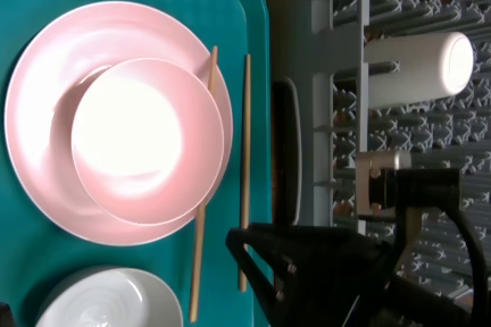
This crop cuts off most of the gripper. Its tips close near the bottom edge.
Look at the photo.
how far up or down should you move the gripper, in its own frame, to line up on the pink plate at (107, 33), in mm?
up 58
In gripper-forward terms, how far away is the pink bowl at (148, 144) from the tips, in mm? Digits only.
226
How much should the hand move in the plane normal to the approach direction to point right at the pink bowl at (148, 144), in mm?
left 38 / down 29
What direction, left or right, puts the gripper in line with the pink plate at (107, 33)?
left
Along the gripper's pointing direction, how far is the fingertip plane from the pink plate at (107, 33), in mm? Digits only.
234
